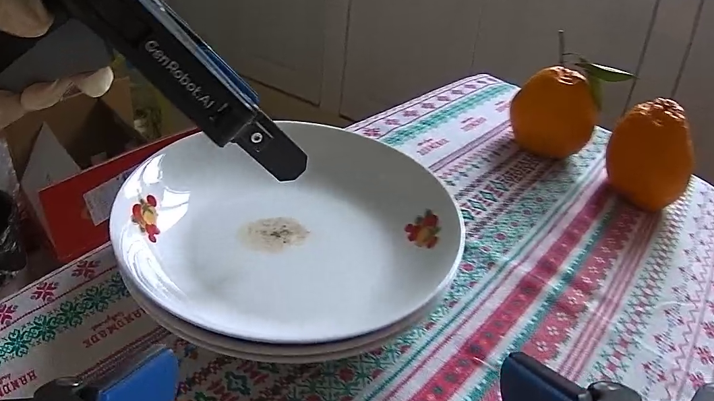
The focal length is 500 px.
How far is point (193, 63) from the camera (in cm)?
17.0
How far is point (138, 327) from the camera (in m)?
0.242
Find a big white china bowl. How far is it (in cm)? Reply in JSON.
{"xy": [333, 253], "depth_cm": 27.3}
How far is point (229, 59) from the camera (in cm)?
164.0
